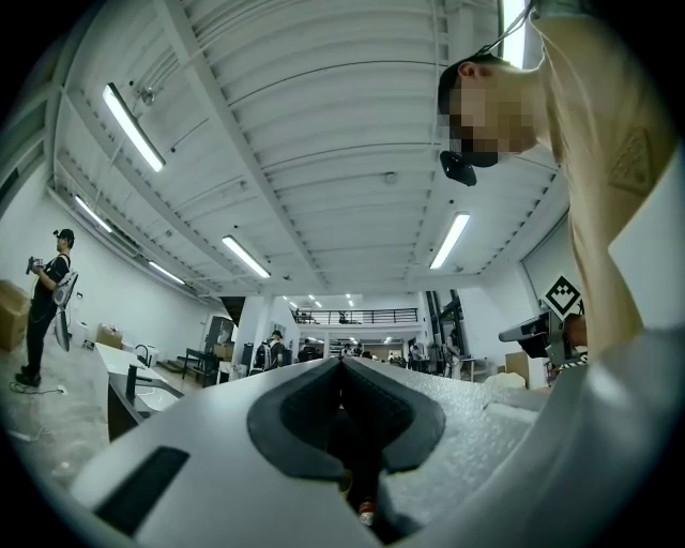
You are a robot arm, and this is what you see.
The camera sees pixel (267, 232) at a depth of 2.40 m.
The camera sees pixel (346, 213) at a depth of 2.06 m.
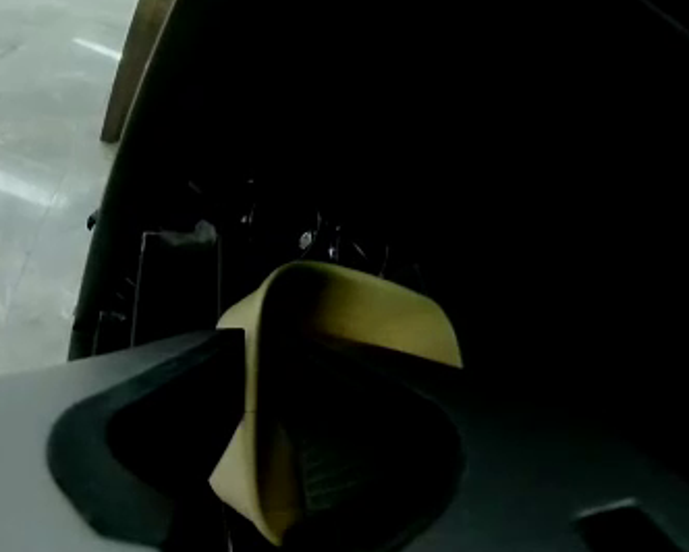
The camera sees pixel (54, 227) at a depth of 0.58 m.
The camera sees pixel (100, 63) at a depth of 0.76 m.
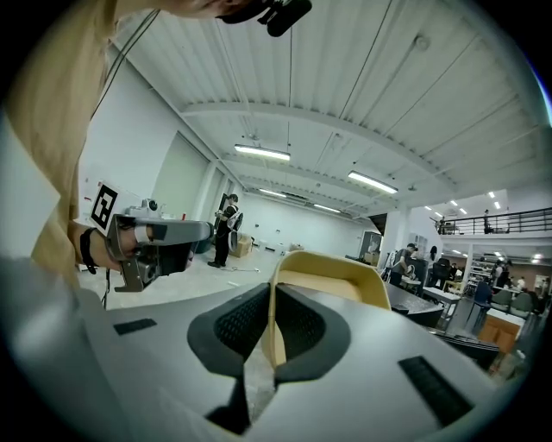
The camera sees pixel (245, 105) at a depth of 1.59 m.
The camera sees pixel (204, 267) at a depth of 2.48 m.
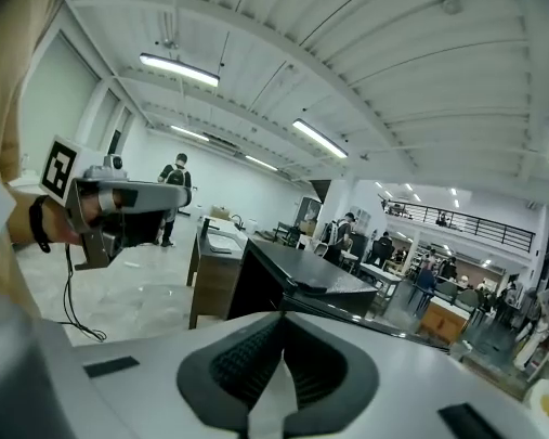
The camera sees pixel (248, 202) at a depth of 5.43 m.
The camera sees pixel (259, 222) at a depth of 5.59 m.
